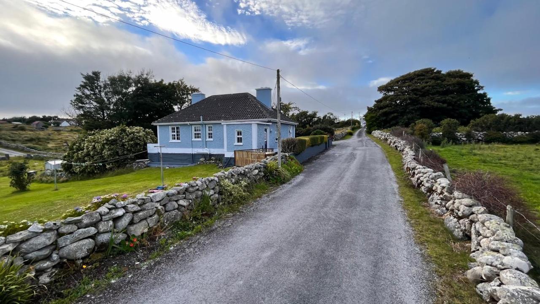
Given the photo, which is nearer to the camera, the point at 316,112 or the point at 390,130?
the point at 390,130

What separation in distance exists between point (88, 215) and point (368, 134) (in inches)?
2031

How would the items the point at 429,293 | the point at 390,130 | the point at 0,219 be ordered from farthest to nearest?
the point at 390,130, the point at 0,219, the point at 429,293

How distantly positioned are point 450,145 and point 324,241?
22.6 metres

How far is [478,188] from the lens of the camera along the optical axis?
6.07m

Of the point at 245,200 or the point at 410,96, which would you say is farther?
the point at 410,96

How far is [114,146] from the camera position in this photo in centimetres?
2214

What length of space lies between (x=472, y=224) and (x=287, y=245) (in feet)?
13.8

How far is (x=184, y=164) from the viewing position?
834 inches

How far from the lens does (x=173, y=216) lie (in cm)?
596

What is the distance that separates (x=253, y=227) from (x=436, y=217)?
17.5 feet

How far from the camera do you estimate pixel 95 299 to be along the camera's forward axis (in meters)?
3.53

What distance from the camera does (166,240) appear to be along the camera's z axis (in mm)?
5312

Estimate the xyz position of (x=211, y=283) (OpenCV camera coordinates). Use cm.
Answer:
(-100, 225, 387)

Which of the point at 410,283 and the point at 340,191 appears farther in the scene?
the point at 340,191

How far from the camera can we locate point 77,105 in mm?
33438

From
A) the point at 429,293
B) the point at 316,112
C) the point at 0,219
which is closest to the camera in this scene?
the point at 429,293

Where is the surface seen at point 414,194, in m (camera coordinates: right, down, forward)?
(5.61, 1.65, 8.80)

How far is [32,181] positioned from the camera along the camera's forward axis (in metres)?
19.7

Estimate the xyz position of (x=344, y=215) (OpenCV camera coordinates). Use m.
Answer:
(2.28, 1.93, 6.94)

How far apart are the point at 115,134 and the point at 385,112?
134ft

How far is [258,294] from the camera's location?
3.60 m

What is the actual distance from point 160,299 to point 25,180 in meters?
19.4
